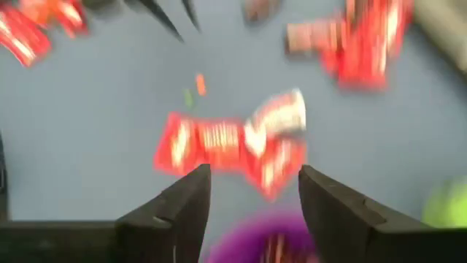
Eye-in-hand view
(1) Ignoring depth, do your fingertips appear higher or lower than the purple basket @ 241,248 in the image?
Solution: higher
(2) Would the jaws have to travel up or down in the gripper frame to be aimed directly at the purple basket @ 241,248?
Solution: down
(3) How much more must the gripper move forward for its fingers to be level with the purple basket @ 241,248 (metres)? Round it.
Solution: 0.15 m
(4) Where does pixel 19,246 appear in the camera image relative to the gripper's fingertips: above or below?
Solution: below
